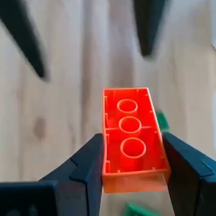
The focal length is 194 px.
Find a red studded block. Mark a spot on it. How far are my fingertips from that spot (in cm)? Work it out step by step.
Where the fingertips would meet: pixel (131, 141), depth ≈ 10.9 cm
Red studded block: pixel (132, 138), depth ≈ 9.7 cm
Forward = object depth - fingertip depth = 9.7 - 10.9 = -1.2 cm
Right of the fingertips ≈ -0.1 cm
Down from the fingertips ≈ -0.4 cm
Total distance = √(forward² + right² + down²) = √((-1.2)² + (-0.1)² + (-0.4)²) = 1.3 cm
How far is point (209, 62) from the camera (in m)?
0.33
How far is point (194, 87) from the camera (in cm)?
33.0
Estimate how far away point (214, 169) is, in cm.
6.5
